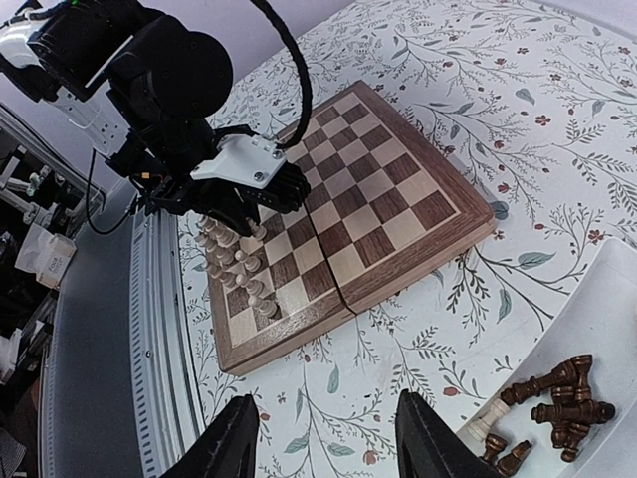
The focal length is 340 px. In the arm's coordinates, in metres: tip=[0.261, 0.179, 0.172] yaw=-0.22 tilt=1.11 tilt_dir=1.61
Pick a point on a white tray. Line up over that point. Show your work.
White tray: at (595, 324)
Going straight down, the gripper lands at: (430, 421)
Error right in the picture ≈ 0.137 m
Error up in the picture ≈ 0.040 m
Picture right, in the arm's axes = (cos(yaw), sin(yaw)) = (cos(-0.22), sin(-0.22)) = (0.976, -0.218)
Picture up, in the arm's axes = (-sin(yaw), cos(yaw)) = (0.218, 0.976)
Move = error right × picture right + error up × picture up = 0.137 × (0.976, -0.218) + 0.040 × (0.218, 0.976) = (0.142, 0.009) m
New position = tip + move = (0.261, 0.179) + (0.142, 0.009) = (0.403, 0.188) m
Length of the move = √(0.142² + 0.009²) = 0.142 m
Lined up already (within 0.02 m)? 0.142 ≥ 0.02, so no
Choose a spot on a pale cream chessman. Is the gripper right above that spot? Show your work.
Pale cream chessman: at (479, 428)
Going straight down, the gripper lands at: (430, 421)
Error right in the picture ≈ 0.035 m
Error up in the picture ≈ -0.012 m
Picture right, in the arm's axes = (cos(yaw), sin(yaw)) = (cos(-0.22), sin(-0.22)) = (0.976, -0.218)
Picture up, in the arm's axes = (-sin(yaw), cos(yaw)) = (0.218, 0.976)
Move = error right × picture right + error up × picture up = 0.035 × (0.976, -0.218) + (-0.012) × (0.218, 0.976) = (0.032, -0.019) m
New position = tip + move = (0.261, 0.179) + (0.032, -0.019) = (0.293, 0.160) m
Length of the move = √(0.032² + (-0.019)²) = 0.037 m
Lined up (within 0.02 m)? 0.037 ≥ 0.02, so no
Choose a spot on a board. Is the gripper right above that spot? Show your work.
Board: at (390, 211)
Going straight down, the gripper lands at: (430, 421)
Error right in the picture ≈ -0.004 m
Error up in the picture ≈ 0.177 m
Picture right, in the arm's axes = (cos(yaw), sin(yaw)) = (cos(-0.22), sin(-0.22)) = (0.976, -0.218)
Picture up, in the arm's axes = (-sin(yaw), cos(yaw)) = (0.218, 0.976)
Move = error right × picture right + error up × picture up = -0.004 × (0.976, -0.218) + 0.177 × (0.218, 0.976) = (0.035, 0.174) m
New position = tip + move = (0.261, 0.179) + (0.035, 0.174) = (0.296, 0.353) m
Length of the move = √(0.035² + 0.174²) = 0.177 m
Lined up (within 0.02 m)? 0.177 ≥ 0.02, so no
